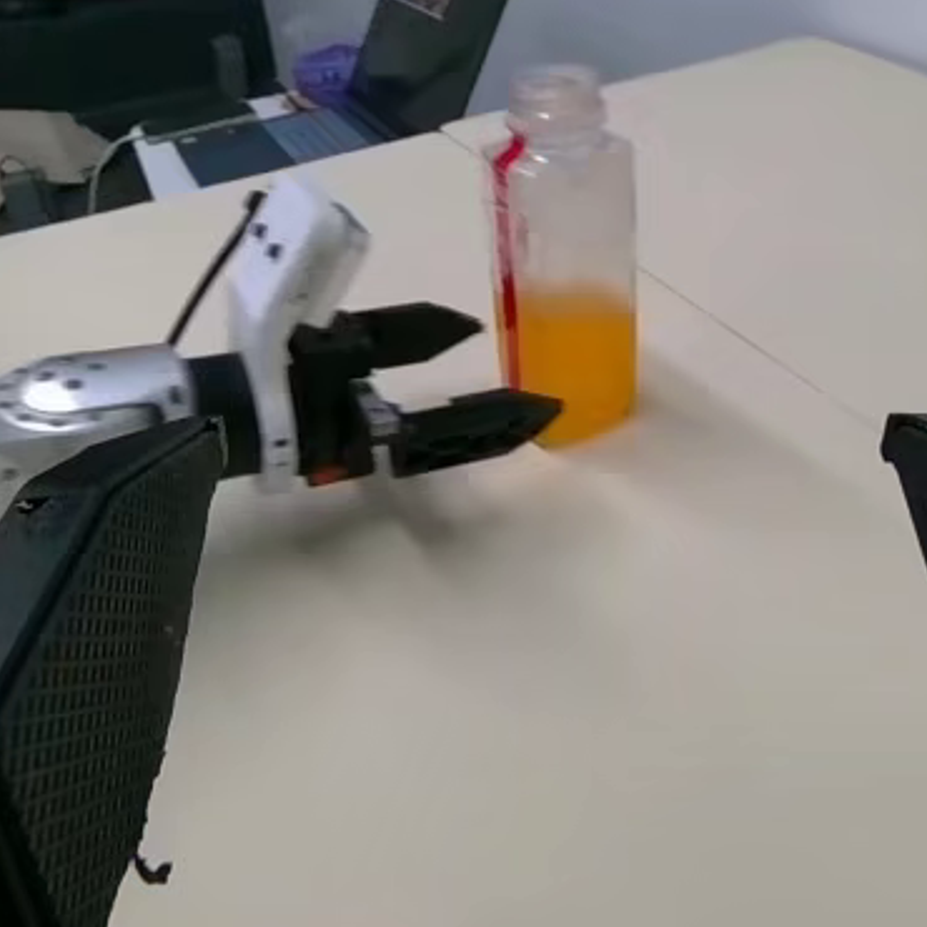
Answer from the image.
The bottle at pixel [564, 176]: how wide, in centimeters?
around 5.6 cm

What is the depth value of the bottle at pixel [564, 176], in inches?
around 14.6 in

